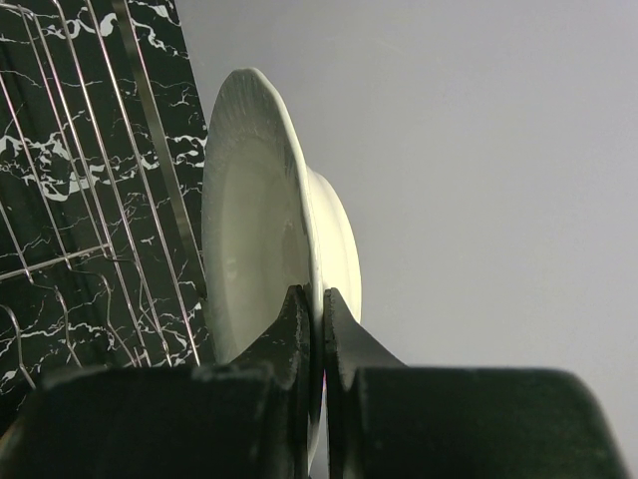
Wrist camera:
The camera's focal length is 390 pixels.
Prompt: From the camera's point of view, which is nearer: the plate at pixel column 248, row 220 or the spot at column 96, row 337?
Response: the plate at pixel column 248, row 220

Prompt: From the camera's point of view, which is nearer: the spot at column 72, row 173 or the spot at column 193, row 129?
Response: the spot at column 72, row 173

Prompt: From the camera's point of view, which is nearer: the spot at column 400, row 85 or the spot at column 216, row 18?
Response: the spot at column 400, row 85

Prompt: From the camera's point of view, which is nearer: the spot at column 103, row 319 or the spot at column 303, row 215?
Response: the spot at column 303, row 215

